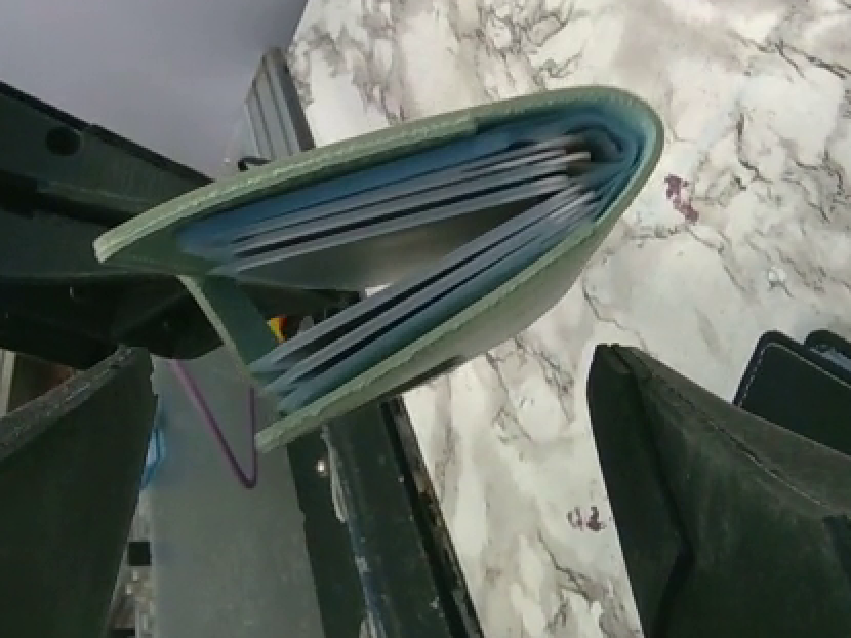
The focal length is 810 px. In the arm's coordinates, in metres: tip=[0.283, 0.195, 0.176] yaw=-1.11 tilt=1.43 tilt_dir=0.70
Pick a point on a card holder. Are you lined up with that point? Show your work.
Card holder: at (556, 243)
Spot straight below the gripper: (376, 363)
Gap right in the image ≈ 0.040 m
Gap up in the image ≈ 0.010 m
Image right, in the arm's axes = (cos(yaw), sin(yaw)) = (cos(-1.11), sin(-1.11)) = (0.445, -0.896)
Image up, in the arm's axes = (-sin(yaw), cos(yaw)) = (0.896, 0.445)
Move = gap right × image right + gap up × image up = 0.040 × (0.445, -0.896) + 0.010 × (0.896, 0.445) = (0.027, -0.031) m
Target = tip + move = (0.283, 0.195) + (0.027, -0.031) = (0.310, 0.164) m
Length of the move = √(0.027² + (-0.031)²) = 0.041 m
Lined up (within 0.02 m)? 0.041 ≥ 0.02, so no
